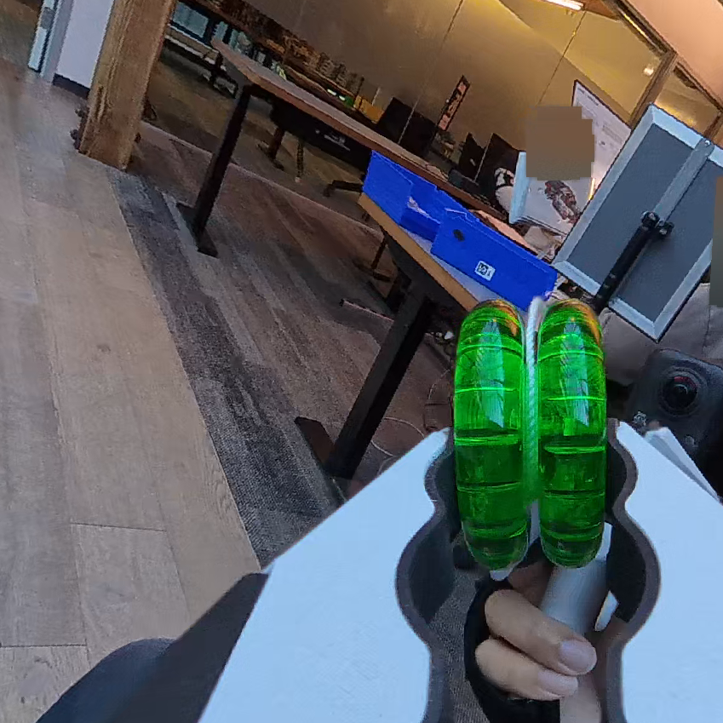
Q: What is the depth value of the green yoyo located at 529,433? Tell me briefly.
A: It's 123 mm away.
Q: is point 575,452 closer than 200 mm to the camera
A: Yes.
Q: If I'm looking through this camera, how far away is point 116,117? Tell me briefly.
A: Point 116,117 sits about 3710 mm away.
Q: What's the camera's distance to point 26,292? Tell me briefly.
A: Looks like 2215 mm.
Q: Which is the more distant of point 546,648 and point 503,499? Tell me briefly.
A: Point 546,648 lies farther out.
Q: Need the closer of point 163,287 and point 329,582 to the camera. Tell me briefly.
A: That's point 329,582.
